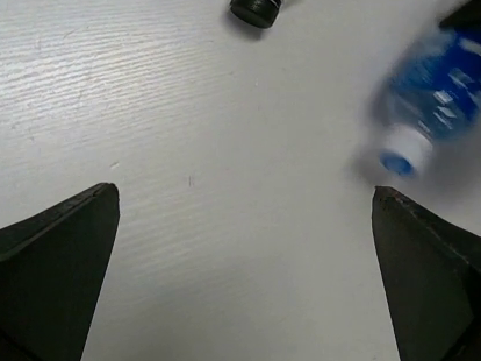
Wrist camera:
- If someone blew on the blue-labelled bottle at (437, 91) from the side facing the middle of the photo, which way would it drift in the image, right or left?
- right
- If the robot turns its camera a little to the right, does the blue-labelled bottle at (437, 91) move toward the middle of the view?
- yes
